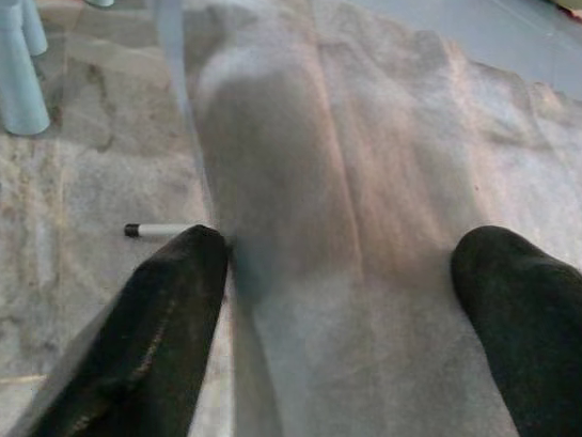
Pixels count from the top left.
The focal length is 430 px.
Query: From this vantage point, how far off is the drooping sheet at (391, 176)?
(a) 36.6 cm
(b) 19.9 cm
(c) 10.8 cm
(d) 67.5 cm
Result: c
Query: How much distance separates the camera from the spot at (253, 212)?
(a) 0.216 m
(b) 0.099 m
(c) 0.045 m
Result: b
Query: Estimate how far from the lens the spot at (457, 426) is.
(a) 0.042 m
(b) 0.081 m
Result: b
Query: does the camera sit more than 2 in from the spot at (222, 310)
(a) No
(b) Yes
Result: b
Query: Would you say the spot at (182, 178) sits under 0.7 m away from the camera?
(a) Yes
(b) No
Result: b
